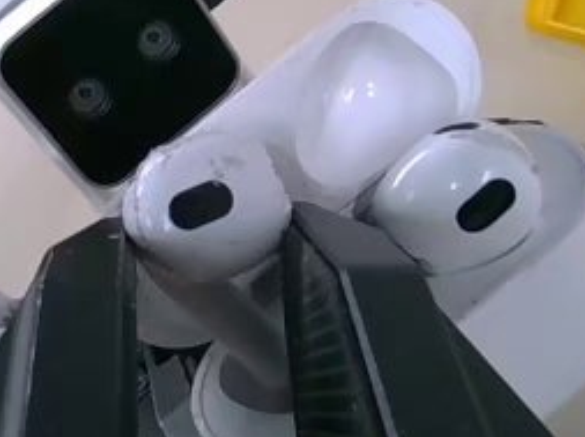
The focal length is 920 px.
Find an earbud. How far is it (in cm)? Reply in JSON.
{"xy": [458, 204], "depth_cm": 11.7}
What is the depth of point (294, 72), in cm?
12.2
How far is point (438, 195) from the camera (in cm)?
11.7
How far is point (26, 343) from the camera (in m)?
0.072
